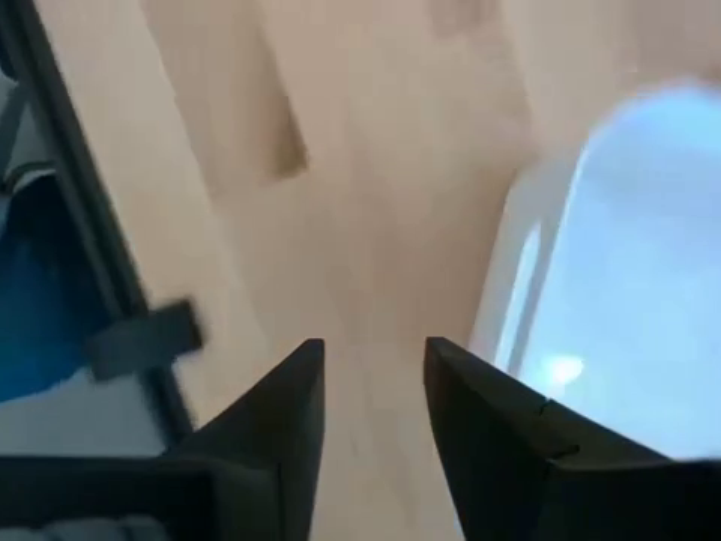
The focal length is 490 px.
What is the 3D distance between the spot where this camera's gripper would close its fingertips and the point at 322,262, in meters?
0.123

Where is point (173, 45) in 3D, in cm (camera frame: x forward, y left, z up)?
(21.3, 8.5, 10.2)

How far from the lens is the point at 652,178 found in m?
0.217

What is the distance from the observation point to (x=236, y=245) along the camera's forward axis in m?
0.227

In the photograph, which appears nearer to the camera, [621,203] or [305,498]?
[305,498]

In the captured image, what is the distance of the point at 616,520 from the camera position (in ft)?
0.157

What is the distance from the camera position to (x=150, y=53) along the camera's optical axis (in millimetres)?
214

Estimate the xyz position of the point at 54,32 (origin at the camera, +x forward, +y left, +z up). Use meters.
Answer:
(0.212, 0.141, 0.110)

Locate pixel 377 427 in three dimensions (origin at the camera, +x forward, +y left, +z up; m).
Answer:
(0.239, -0.008, -0.077)

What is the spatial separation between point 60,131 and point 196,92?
0.066m

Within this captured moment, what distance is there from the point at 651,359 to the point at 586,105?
0.389ft

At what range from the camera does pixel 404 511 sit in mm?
245

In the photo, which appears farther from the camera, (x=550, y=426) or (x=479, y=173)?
(x=479, y=173)

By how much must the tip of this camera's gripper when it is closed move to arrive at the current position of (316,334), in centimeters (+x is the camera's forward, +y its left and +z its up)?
(12.4, 2.5, -1.2)

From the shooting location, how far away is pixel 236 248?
22.7 cm

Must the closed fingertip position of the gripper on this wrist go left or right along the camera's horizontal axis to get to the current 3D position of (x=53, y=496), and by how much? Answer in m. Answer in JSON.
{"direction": "left", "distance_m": 0.025}

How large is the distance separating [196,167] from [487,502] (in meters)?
0.193

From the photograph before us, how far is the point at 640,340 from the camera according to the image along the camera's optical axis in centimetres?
22.9

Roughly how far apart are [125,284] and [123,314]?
15 mm

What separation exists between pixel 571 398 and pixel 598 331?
3.4 centimetres

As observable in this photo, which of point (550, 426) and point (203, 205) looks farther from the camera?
point (203, 205)

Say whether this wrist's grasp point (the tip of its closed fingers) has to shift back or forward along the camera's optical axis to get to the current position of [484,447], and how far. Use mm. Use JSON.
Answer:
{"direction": "back", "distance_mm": 34}

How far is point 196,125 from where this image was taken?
218mm

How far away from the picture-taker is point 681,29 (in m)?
0.213

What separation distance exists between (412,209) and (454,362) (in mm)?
142
